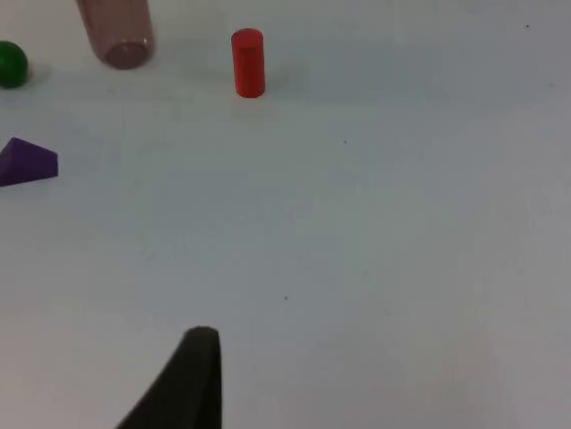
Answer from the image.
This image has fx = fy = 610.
The red cylinder at pixel 246,40 less wide than 4cm? Reply YES or NO.
YES
What is the real-world size of the red cylinder at pixel 246,40 at its longest?
The real-world length of the red cylinder at pixel 246,40 comes to approximately 6.4cm.
How far into the scene is the red cylinder at pixel 246,40, counting from the camera?
Along the camera's viewing axis, the red cylinder at pixel 246,40 is 55.5cm out.
what's the real distance the red cylinder at pixel 246,40 to the purple block at pixel 22,162
Taking depth into account, the red cylinder at pixel 246,40 and the purple block at pixel 22,162 are 22.2cm apart.
